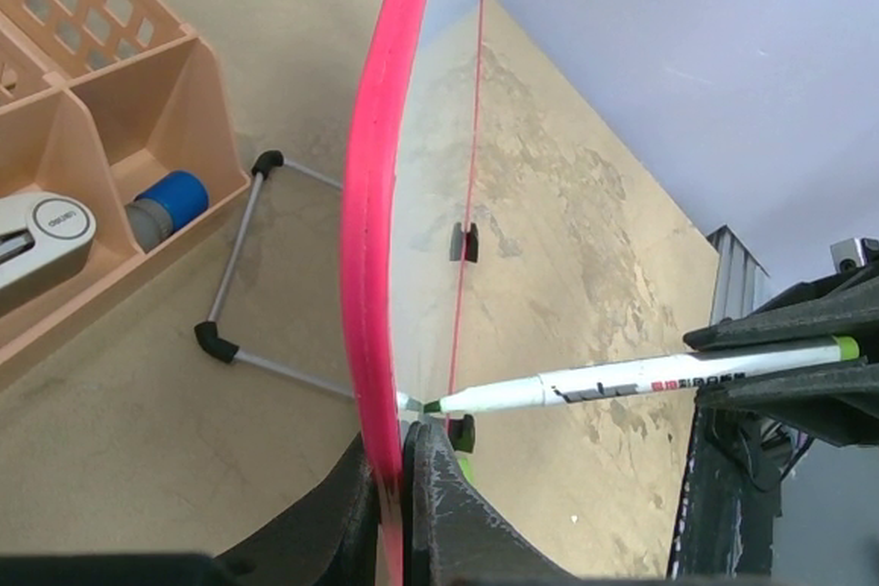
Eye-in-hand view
Q: From the wrist camera view, how far is the marker at column 693, row 369 from the fingertips in m? Number only.
A: 0.092
Q: Is the stapler at column 8, row 245 located at the right of the gripper, in this picture? Answer yes or no.
A: no
Q: Along the approach direction, how far must the gripper still advance to reach the stapler at column 8, row 245 in m? Number only.
A: 0.115
